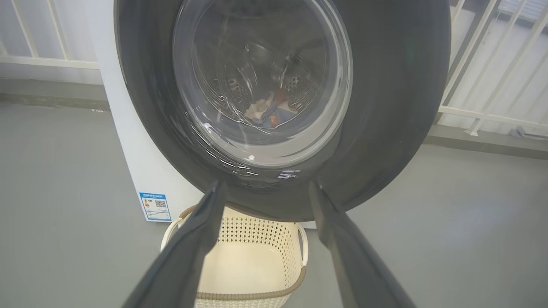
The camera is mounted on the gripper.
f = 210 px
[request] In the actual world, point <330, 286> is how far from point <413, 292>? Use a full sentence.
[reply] The real-world distance between point <330, 286> and point <413, 292> is approximately 20.9 cm.
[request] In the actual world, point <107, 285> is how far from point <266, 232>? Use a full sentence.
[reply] The real-world distance between point <107, 285> and point <266, 232> is approximately 37.0 cm.
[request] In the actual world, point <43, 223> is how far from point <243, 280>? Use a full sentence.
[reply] The real-world distance between point <43, 223> and point <243, 280> is approximately 54.5 cm.
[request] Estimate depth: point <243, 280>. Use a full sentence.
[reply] Seen from the camera, point <243, 280> lies at a depth of 48.3 cm.
